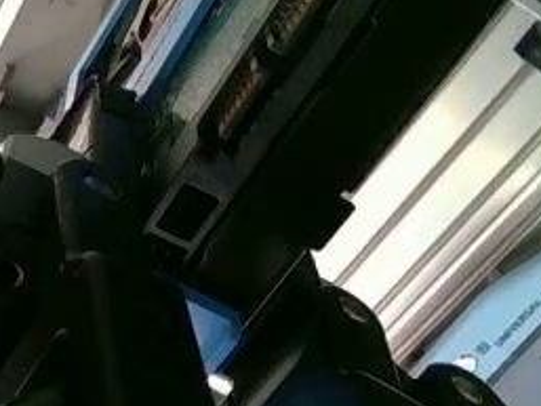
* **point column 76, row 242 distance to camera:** 9.9 centimeters
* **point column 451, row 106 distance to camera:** 55.8 centimeters
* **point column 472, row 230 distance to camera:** 60.9 centimeters
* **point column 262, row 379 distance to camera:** 12.7 centimeters
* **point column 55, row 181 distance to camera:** 11.4 centimeters
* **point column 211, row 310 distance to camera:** 12.5 centimeters
